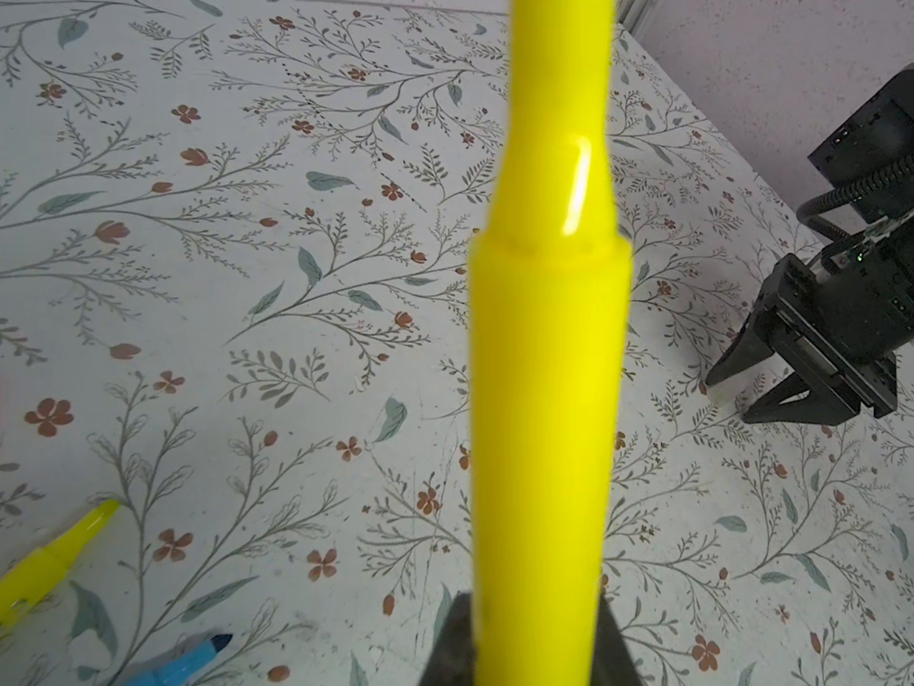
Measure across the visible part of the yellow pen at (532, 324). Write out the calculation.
Actual size ≈ 1.4 cm
Edge pixels: (470, 324), (624, 324)
Size in pixels = 624 - 470 = 154 px
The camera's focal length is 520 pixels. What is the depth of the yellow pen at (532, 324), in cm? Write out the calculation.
Distance from the camera = focal length · actual size / size in pixels = 520 · 1.4 / 154 = 4.7 cm
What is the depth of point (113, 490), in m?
0.232
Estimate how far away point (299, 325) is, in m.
0.309
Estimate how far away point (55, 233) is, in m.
0.282
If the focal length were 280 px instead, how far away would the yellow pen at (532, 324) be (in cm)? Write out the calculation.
Distance from the camera = focal length · actual size / size in pixels = 280 · 1.4 / 154 = 2.5 cm
